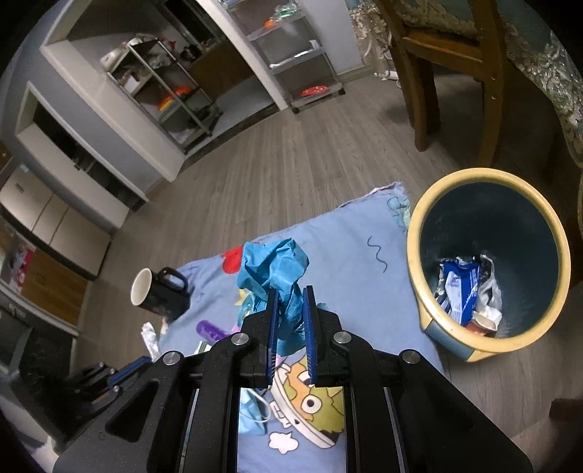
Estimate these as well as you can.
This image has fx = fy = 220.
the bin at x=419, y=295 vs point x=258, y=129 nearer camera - the bin at x=419, y=295
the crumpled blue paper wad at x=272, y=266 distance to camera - 13 centimetres
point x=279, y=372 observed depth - 28 centimetres
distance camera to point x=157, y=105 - 166 centimetres
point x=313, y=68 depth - 107 centimetres
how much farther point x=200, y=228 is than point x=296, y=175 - 16 centimetres
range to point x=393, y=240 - 29 centimetres
